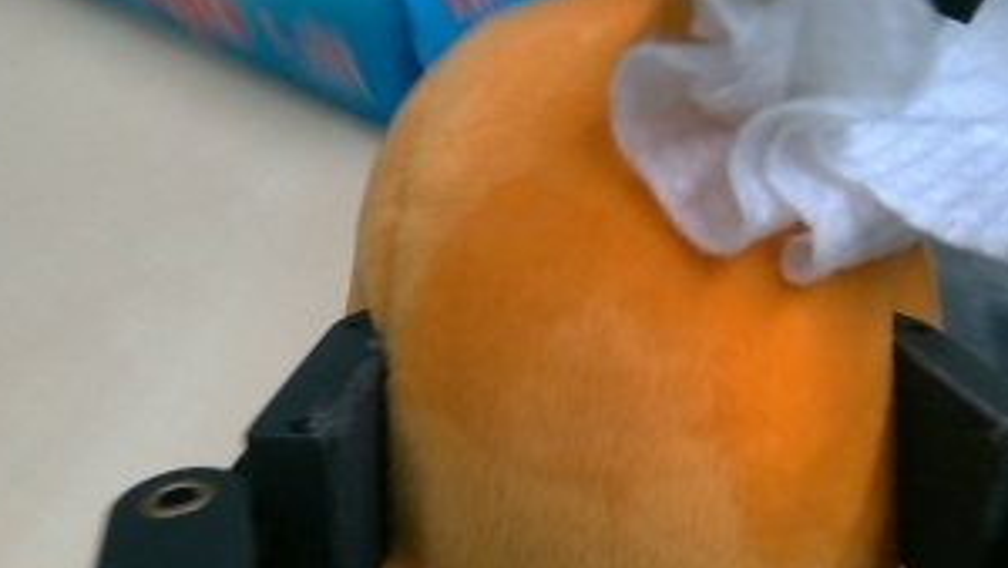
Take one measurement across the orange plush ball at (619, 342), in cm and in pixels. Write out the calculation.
Actual span ≈ 5.9 cm
Endpoints: (381, 342), (888, 342)
Span in the image = 888 - 381 = 507 px
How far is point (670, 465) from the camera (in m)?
0.070
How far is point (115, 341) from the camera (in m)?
0.206
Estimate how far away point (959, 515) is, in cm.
7.2
